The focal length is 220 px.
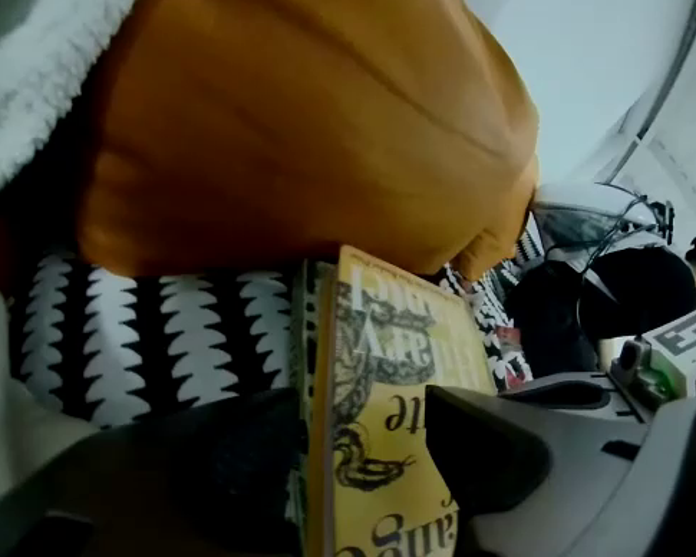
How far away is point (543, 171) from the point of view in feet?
3.214

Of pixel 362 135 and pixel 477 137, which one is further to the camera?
pixel 477 137

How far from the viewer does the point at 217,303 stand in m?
0.169

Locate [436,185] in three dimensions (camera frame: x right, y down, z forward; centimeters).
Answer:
(8.0, -8.5, 18.0)

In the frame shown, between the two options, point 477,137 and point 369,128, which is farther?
point 477,137

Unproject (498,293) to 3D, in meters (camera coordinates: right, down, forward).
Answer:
(0.534, 0.052, 0.667)

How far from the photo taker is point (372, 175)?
15.1cm

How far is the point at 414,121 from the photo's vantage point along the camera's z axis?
12.4cm

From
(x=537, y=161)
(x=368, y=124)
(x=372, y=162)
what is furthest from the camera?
(x=537, y=161)

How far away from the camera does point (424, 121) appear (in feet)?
0.413

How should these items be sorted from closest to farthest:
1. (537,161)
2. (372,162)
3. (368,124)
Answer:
(368,124), (372,162), (537,161)

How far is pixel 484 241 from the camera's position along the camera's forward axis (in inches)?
17.77

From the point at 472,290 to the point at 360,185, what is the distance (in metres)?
0.461

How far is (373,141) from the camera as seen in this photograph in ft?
0.423

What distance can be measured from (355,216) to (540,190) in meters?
0.695

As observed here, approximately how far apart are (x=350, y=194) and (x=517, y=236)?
650 millimetres

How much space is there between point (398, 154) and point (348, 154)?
39mm

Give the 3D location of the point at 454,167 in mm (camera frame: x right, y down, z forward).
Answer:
(93, -101, 169)

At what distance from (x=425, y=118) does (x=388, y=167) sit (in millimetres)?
44

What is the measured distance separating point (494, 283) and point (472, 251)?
0.333 metres

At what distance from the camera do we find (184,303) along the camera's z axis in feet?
0.509

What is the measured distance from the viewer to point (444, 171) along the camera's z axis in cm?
16.9
